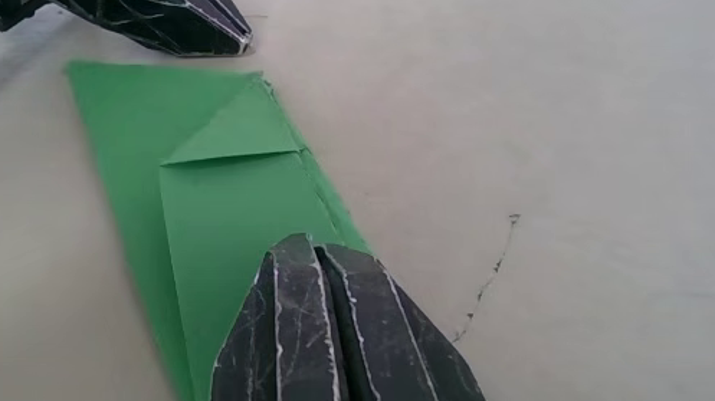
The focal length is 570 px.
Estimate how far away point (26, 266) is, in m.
0.12
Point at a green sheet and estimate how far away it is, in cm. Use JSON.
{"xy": [210, 177], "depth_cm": 12.5}
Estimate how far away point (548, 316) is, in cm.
9.7
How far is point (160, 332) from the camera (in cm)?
10.4
